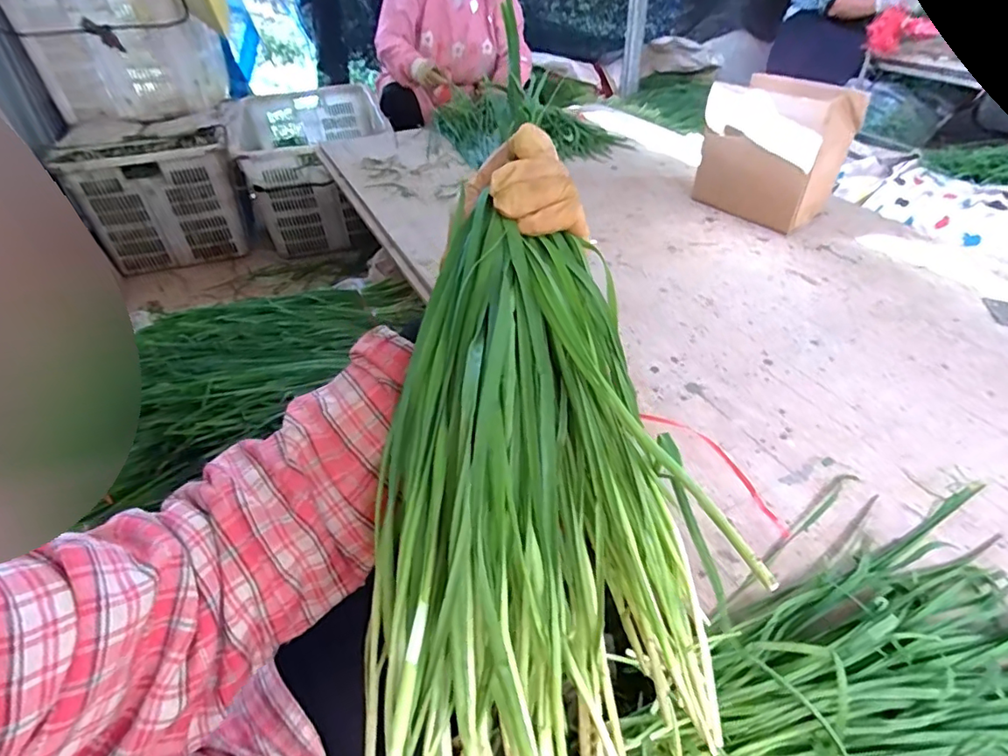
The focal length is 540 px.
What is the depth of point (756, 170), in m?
0.970
